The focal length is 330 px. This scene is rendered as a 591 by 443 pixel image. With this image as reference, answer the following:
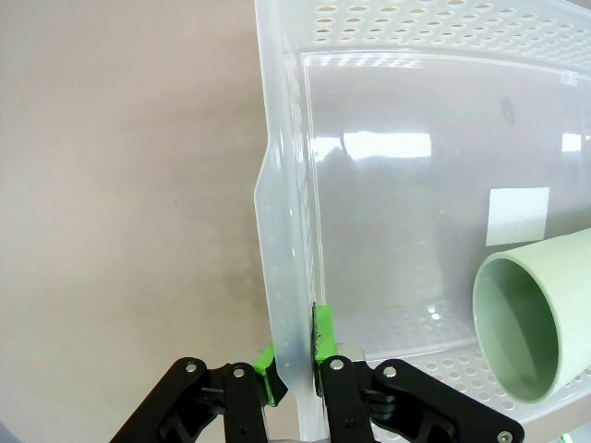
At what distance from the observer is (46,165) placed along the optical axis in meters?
0.18

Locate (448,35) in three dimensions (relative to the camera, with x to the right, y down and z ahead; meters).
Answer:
(0.073, -0.091, 0.129)

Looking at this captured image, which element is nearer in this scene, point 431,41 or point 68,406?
point 431,41

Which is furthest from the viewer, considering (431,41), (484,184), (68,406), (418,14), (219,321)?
(68,406)

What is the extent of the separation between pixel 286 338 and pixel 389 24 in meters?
0.13

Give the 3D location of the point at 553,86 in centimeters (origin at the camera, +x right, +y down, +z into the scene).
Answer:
(16.2, -8.8, 15.1)

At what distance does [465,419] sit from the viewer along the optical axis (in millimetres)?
70

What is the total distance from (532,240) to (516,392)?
0.323ft

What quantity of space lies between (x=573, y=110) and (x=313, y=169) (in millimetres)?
183

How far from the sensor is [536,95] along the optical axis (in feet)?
0.50

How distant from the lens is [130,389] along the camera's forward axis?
0.23 m

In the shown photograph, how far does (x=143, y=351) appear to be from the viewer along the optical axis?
0.706 feet

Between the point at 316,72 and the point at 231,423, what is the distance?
157mm

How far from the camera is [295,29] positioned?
0.12 metres

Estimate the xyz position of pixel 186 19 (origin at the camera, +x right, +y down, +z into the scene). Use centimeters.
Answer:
(-6.0, -11.4, 15.4)

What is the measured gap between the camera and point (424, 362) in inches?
7.84

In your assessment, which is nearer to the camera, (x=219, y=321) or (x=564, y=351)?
(x=564, y=351)

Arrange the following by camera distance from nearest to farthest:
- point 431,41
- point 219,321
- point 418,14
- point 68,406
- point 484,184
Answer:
point 418,14 < point 431,41 < point 484,184 < point 219,321 < point 68,406

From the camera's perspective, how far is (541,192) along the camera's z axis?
0.566 feet

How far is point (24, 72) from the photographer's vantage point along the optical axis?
16.1cm

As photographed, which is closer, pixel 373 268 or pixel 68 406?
pixel 373 268

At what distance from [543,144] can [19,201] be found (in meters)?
0.36

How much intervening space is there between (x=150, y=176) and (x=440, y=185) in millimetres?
165
